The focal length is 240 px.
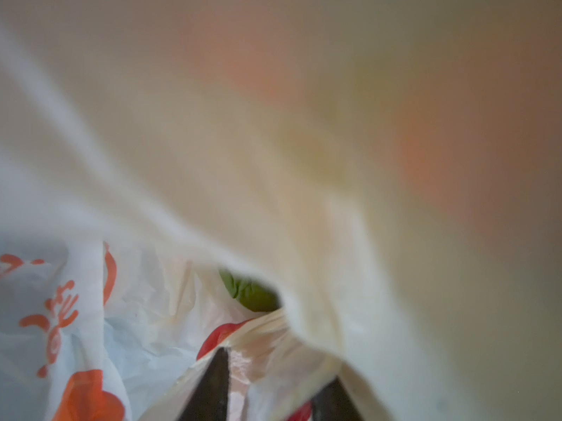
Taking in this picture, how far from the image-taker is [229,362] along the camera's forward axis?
82mm

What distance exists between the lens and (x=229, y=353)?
88 millimetres

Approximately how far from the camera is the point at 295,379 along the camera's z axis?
0.282ft

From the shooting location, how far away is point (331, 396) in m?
0.068

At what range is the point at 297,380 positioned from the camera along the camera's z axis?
0.279ft

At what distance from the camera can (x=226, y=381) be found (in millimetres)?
75

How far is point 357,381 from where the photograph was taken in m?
0.112
